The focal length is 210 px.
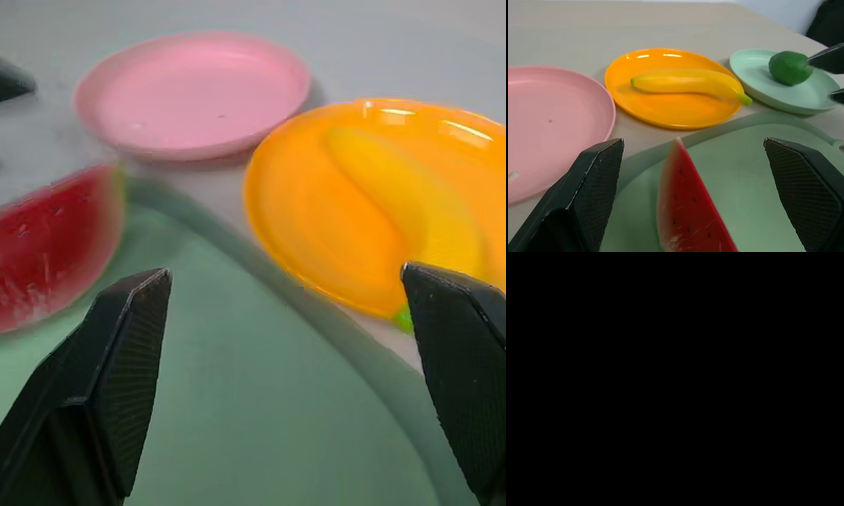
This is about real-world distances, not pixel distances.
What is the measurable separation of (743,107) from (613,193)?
25.4 cm

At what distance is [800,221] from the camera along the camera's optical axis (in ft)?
0.24

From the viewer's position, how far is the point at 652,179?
18.4cm

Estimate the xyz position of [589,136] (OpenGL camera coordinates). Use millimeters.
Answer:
(-90, -10, -213)

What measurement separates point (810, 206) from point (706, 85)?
23.6cm

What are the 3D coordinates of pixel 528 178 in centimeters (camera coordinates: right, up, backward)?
(-12.6, -4.4, -17.4)

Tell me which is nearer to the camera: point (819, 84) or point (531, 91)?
point (531, 91)

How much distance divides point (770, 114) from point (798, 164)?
0.24 m

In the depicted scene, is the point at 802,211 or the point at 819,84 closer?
the point at 802,211

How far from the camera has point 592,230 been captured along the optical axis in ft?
0.21

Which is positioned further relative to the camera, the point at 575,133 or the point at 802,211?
the point at 575,133

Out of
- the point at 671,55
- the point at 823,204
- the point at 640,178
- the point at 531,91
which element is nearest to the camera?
the point at 823,204

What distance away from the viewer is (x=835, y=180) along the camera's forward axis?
2.44 inches

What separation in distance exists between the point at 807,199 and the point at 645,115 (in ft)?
0.63

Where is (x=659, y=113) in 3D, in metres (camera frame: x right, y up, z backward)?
(-0.021, 0.017, -0.256)

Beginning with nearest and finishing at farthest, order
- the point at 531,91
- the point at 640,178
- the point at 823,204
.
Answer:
the point at 823,204 → the point at 640,178 → the point at 531,91

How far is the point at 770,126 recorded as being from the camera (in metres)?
0.28

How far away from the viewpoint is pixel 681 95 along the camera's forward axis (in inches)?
11.75

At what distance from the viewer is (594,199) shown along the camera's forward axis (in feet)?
0.22

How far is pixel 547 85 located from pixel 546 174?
0.472 ft

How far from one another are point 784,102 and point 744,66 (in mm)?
131

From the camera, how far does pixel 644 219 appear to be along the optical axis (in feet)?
0.51

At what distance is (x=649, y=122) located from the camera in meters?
0.24
